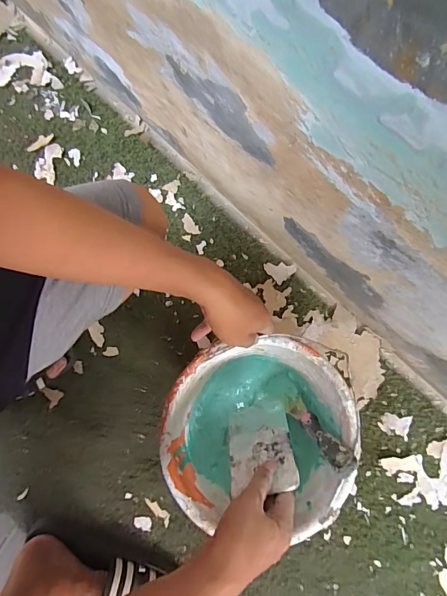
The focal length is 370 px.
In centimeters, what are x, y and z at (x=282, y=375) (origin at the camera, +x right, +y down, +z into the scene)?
(9.9, 12.1, 63.2)

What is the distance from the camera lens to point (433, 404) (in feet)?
2.065

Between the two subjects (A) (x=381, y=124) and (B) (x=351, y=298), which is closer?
(A) (x=381, y=124)

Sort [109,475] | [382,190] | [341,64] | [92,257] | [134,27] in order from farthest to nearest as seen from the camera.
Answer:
[109,475], [134,27], [92,257], [382,190], [341,64]

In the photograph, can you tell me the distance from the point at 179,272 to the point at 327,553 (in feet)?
1.723

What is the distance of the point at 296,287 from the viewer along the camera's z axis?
0.663m

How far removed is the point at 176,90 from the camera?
1.443 feet

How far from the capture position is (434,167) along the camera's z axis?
21.1 cm

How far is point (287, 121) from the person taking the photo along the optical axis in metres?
0.297

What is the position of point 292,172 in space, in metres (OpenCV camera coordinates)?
(0.072, -0.133, 0.368)

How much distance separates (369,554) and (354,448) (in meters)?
0.251

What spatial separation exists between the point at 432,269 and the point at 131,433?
1.785ft

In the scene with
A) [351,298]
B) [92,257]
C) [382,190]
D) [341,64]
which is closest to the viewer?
[341,64]

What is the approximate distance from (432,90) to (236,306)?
27.4 cm

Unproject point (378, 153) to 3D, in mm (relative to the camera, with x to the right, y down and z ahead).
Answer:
(108, -102, 241)

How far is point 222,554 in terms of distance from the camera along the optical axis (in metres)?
0.380

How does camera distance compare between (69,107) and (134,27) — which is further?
(69,107)

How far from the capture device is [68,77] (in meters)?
0.775

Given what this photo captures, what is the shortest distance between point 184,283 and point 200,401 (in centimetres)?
29.0

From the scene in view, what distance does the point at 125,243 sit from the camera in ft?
1.180

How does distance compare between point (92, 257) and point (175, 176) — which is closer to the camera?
point (92, 257)

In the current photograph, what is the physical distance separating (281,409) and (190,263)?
0.260 meters

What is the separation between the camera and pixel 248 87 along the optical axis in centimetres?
30.1
